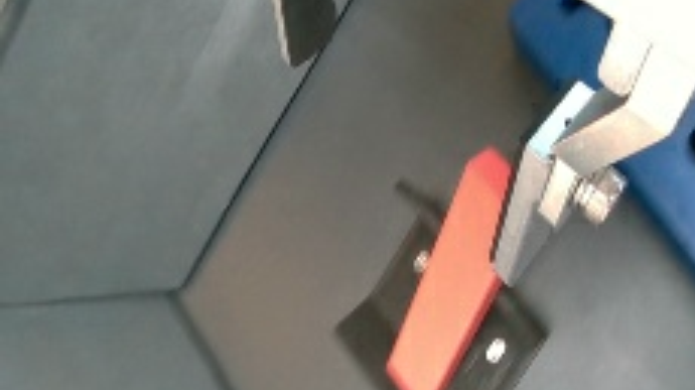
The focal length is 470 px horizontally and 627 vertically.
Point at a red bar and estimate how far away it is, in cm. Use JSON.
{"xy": [460, 285], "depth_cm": 28.6}
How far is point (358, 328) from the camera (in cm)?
37.2
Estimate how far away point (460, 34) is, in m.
0.389
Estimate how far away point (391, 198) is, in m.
0.400
